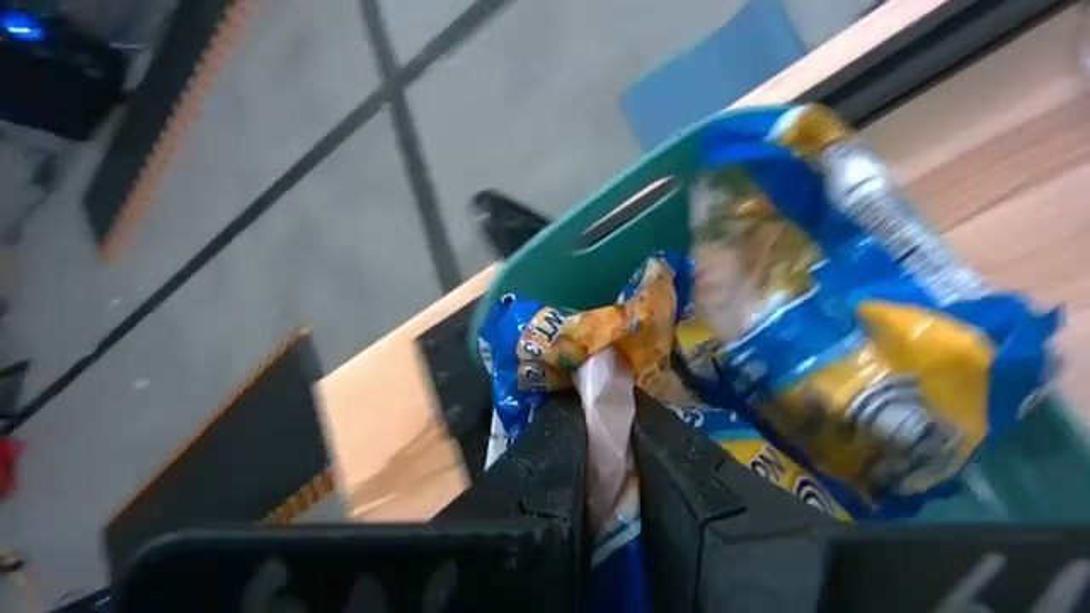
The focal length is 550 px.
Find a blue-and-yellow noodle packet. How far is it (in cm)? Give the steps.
Position in the image: (883, 363)
Edge pixels: (697, 187), (984, 438)
Size in pixels = sqrt((984 - 697)^2 + (438 - 187)^2) = 381 px
Real size: about 8.7 cm
Depth = focal length * real size / size in pixels = 550 * 8.7 / 381 = 12.6 cm
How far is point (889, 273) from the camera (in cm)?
12.5
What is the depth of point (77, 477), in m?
2.416
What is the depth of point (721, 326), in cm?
14.2
